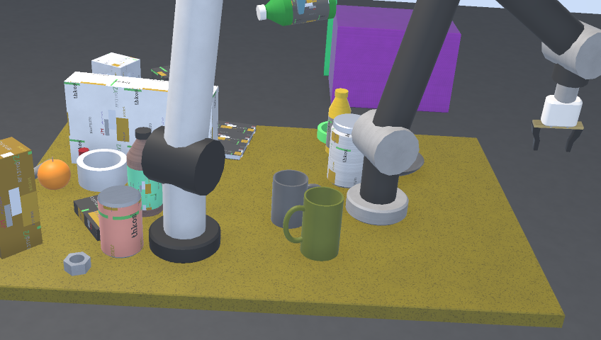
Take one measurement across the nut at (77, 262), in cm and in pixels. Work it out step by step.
True size ≈ 4.2 cm
Edges: (64, 265), (90, 261)
Size in the image = sqrt((90 - 64)^2 + (265 - 261)^2) = 26 px
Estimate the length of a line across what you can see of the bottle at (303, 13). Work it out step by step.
True size ≈ 16.2 cm
Edges: (256, 13), (335, 13)
Size in the image = 335 - 256 = 79 px
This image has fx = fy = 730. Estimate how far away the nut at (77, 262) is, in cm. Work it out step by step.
Depth = focal length * true size / size in the image = 730 * 4.2 / 26 = 117.9 cm
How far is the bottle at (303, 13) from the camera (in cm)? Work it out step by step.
Depth = focal length * true size / size in the image = 730 * 16.2 / 79 = 149.7 cm
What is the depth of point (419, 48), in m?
1.316
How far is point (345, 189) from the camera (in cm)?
156.2
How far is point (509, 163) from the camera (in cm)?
342.5
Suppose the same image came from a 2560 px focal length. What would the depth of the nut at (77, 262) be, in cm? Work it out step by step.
Depth = focal length * true size / size in the image = 2560 * 4.2 / 26 = 413.5 cm
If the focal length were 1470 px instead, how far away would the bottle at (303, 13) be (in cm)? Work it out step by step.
Depth = focal length * true size / size in the image = 1470 * 16.2 / 79 = 301.4 cm
